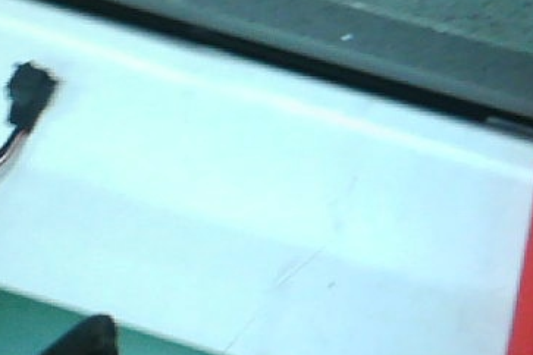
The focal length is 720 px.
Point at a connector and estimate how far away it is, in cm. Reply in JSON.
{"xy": [33, 85], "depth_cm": 40.5}
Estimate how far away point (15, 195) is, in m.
0.393
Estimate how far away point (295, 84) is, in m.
0.425
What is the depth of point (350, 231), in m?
0.389
